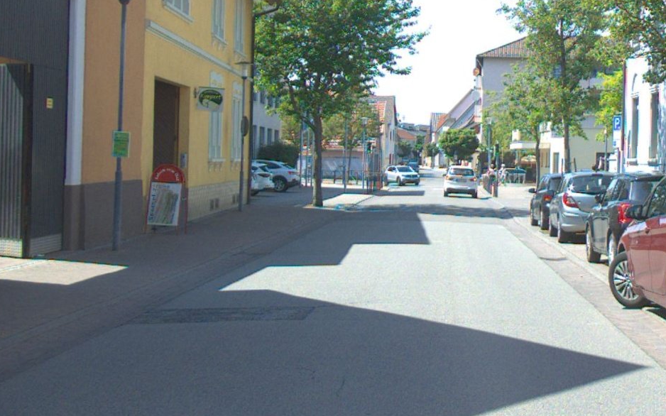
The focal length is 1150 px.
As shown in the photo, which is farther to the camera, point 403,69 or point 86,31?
point 403,69

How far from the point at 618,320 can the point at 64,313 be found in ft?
17.4

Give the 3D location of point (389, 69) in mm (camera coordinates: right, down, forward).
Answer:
(2152, -5103, 44139)

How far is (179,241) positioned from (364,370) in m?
13.1

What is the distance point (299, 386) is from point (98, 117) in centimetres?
1429

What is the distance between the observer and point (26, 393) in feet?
23.6

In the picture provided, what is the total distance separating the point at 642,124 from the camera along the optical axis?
3115 cm

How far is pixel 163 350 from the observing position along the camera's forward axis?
8913mm

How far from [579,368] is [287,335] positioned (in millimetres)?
2474

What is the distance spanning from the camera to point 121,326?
1016 cm

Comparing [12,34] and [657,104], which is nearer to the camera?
[12,34]

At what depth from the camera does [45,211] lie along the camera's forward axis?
737 inches

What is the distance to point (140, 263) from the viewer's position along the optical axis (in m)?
16.5

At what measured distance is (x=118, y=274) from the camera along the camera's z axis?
14865 mm

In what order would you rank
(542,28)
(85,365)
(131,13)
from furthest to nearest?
(542,28) → (131,13) → (85,365)

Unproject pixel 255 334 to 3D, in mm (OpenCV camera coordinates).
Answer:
(-634, 997, 9708)

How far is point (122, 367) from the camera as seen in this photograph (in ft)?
26.1

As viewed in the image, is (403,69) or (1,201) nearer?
(1,201)

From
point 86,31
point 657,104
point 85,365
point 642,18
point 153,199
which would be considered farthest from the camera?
point 657,104

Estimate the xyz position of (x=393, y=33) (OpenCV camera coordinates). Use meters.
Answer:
(2.41, -6.65, 45.80)

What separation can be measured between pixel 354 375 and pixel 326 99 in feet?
114

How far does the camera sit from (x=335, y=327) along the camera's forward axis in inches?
391

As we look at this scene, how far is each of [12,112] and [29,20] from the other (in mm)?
1383
